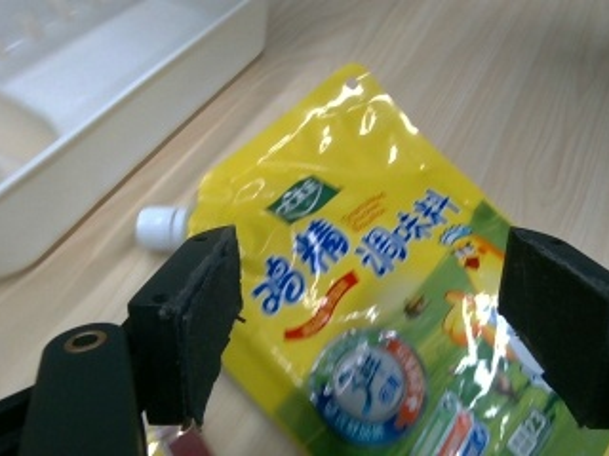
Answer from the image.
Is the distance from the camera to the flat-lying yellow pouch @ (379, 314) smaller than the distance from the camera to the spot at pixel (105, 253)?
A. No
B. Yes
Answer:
B
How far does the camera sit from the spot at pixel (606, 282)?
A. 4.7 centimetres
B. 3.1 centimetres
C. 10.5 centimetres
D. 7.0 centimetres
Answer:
D
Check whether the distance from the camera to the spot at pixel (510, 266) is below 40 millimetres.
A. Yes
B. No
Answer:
B
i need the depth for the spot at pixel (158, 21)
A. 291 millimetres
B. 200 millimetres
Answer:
A
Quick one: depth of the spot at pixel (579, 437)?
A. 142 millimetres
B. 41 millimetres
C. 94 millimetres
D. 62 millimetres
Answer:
A
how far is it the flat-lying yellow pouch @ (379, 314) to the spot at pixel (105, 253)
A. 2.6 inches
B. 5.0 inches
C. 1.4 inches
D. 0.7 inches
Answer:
B
